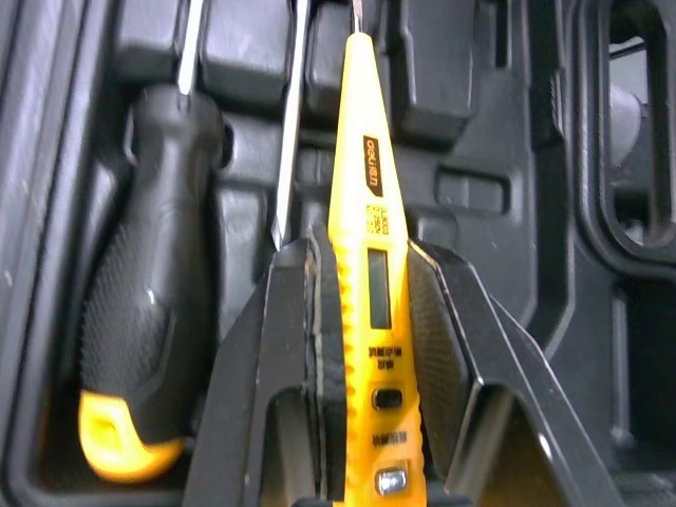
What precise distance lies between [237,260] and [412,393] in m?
0.048

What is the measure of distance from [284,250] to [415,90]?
59 millimetres

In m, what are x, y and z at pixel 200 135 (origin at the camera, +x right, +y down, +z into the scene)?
(-0.032, -0.027, 0.096)

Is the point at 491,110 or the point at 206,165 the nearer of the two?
the point at 206,165

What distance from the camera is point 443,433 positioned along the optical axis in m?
0.068

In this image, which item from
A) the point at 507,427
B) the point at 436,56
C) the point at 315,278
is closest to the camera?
the point at 507,427

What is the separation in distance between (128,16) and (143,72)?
0.50 inches

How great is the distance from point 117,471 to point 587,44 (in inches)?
6.81

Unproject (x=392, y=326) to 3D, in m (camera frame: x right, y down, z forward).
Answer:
(0.011, 0.015, 0.084)

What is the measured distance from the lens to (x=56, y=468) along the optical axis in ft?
0.267

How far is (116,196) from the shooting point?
92 mm

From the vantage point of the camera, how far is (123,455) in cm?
7.9

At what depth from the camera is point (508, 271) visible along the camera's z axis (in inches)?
4.90

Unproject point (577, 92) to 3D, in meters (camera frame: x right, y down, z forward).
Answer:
(0.075, -0.050, 0.129)

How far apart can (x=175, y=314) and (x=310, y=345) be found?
39mm

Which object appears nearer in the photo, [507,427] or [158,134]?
[507,427]

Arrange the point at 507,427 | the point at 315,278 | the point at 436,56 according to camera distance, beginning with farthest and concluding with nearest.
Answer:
the point at 436,56
the point at 315,278
the point at 507,427

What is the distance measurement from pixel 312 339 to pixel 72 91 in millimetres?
77

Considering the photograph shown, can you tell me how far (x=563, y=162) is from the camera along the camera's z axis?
0.127m

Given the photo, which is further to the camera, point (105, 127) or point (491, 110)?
point (491, 110)

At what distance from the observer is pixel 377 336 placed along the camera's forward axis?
0.270 ft

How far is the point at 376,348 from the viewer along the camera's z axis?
0.082 meters

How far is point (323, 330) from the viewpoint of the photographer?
0.064 metres
